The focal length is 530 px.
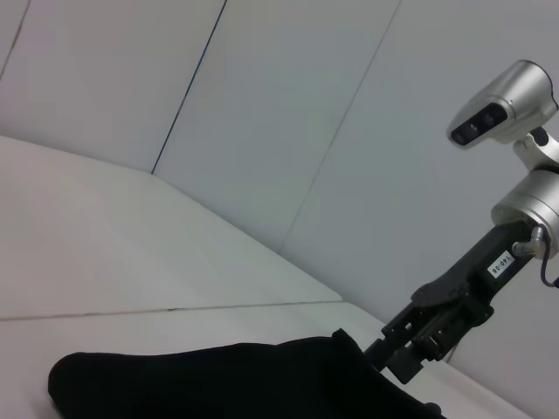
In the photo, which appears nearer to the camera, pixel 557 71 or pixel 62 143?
pixel 557 71

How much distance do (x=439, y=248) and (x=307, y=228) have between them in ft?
0.830

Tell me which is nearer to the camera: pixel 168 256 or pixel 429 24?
pixel 168 256

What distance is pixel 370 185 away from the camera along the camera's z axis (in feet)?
3.207

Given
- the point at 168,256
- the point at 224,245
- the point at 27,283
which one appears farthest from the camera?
the point at 224,245

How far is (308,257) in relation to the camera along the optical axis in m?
1.029

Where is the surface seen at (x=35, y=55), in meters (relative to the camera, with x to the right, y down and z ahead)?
(-0.417, -0.277, 0.943)

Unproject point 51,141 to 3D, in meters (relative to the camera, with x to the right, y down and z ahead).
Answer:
(-0.426, -0.136, 1.028)

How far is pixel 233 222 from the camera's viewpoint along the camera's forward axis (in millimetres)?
1116

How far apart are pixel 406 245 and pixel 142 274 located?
19.38 inches

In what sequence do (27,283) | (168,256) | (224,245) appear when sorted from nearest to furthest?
(27,283) → (168,256) → (224,245)

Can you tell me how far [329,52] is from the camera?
3.389 feet

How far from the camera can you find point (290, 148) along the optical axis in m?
1.064

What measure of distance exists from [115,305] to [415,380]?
0.424 m

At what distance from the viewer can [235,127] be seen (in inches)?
44.41

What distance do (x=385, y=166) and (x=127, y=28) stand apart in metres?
0.559

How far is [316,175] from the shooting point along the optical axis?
1.031m

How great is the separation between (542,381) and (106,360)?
27.61 inches

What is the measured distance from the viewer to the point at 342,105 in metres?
1.014

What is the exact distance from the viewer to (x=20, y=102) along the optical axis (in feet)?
3.146

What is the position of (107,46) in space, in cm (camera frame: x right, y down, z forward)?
(-31.6, -31.8, 102.4)

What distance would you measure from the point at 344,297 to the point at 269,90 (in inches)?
17.52
